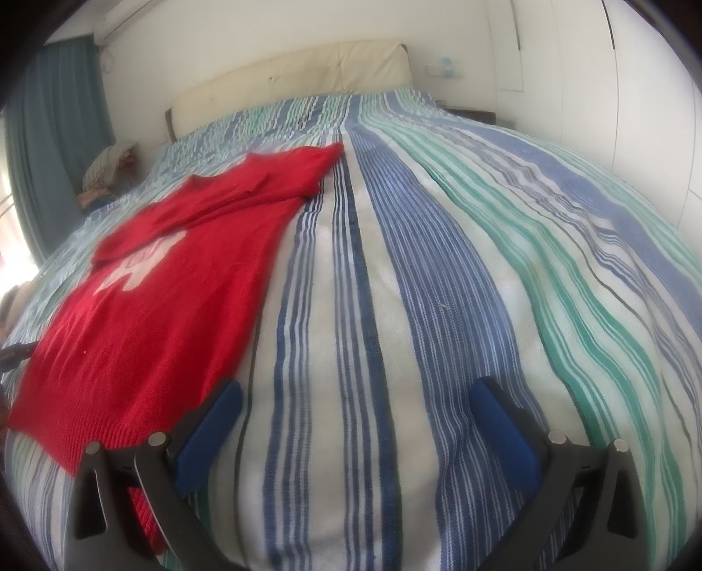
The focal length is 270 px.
What distance is the sweater located at (x=167, y=303) from the camera at? Answer in cm.
about 14.1 centimeters
What distance is the cream headboard located at (x=299, y=75) from the camera at? Answer in cm.
about 114.9 centimeters
What distance is point (x=164, y=107) from the camera at? Answer in cm.
about 126.2 centimeters
What distance is point (x=378, y=412) from the camera at? Answer in cm.
about 8.5 centimeters
What distance is point (x=442, y=259) from the camera at? Answer in cm.
about 14.6 centimeters
What distance is point (x=501, y=430) from the camera at? Answer in cm.
about 7.0 centimeters
Measure the straight-line distance from the sweater located at (x=167, y=303) to the cream headboard located at (x=299, y=75). Answer in cm.
about 169.3 centimeters
